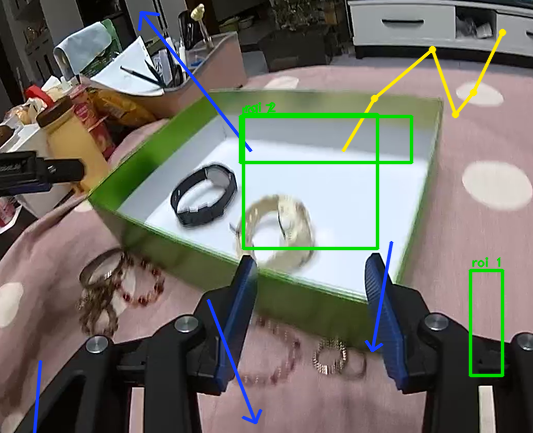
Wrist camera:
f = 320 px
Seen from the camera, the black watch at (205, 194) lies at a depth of 34.6 centimetres.
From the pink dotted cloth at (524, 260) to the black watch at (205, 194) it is 31.6 centimetres.
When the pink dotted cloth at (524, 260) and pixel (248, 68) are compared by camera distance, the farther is pixel (248, 68).
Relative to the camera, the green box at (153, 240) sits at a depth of 22.3 centimetres.
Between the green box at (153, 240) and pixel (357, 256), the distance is 15.3 centimetres.
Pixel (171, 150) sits 34.9 centimetres from the camera.
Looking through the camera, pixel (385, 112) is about 27.2 centimetres away.
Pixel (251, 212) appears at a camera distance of 27.4 centimetres.
